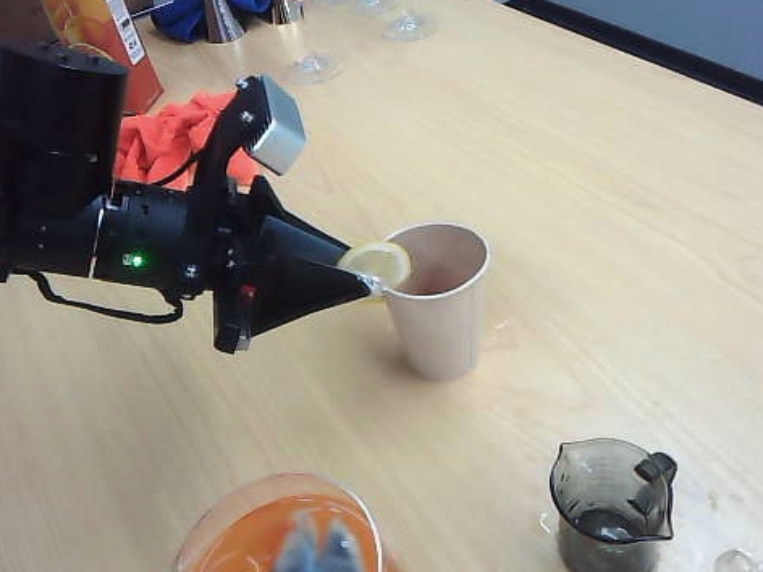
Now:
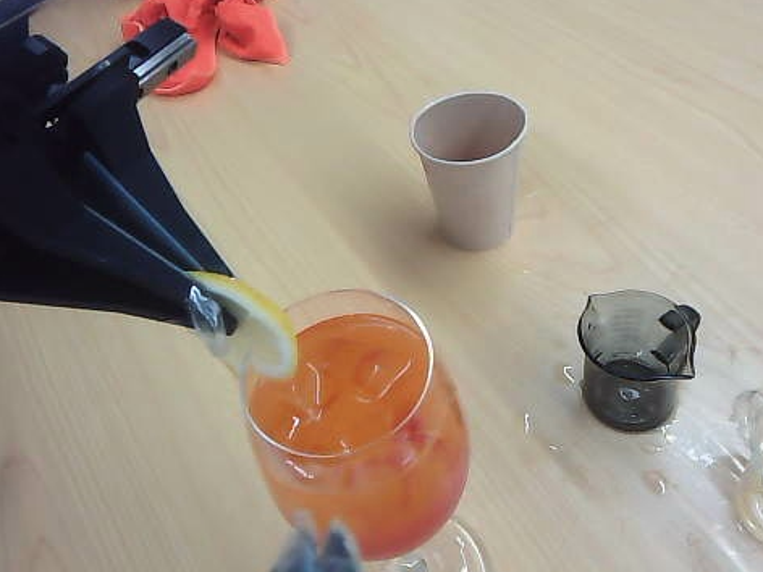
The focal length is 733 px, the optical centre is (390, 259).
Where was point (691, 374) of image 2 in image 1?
[669, 534]
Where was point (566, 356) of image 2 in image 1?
[541, 504]
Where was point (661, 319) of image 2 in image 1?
[637, 468]
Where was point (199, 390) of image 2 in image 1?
[148, 542]
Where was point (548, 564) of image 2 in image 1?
out of view
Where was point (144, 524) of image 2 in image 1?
out of view
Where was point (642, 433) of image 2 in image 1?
out of view
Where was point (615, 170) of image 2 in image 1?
[585, 299]
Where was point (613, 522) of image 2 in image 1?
out of view
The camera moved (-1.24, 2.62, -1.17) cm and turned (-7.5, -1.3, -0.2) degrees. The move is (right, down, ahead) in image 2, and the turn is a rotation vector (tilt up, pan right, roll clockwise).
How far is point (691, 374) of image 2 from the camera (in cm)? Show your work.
Match in image 1: (669, 534)
Lens distortion: small
Corrected for the turn = (669, 534) rotated by (7.5, 1.3, 0.2) degrees = (676, 432)
Disparity in y = 432 - 374 = 58 px
Pixels from centre = 432 - 259 = 173 px
Depth = (focal length · move down - pixels from centre · move ahead) / disparity = (733 · 2.62 - 173 · (-1.17)) / 58 = (1920.46 - (-202.41)) / 58 = 2122.87 / 58 = 36.6 cm
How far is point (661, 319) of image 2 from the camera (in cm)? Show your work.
Match in image 1: (637, 468)
Lens distortion: small
Corrected for the turn = (637, 468) rotated by (7.5, 1.3, 0.2) degrees = (648, 369)
Disparity in y = 369 - 319 = 50 px
Pixels from centre = 369 - 259 = 110 px
Depth = (focal length · move down - pixels from centre · move ahead) / disparity = (733 · 2.62 - 110 · (-1.17)) / 50 = (1920.46 - (-128.7)) / 50 = 2049.16 / 50 = 41.0 cm
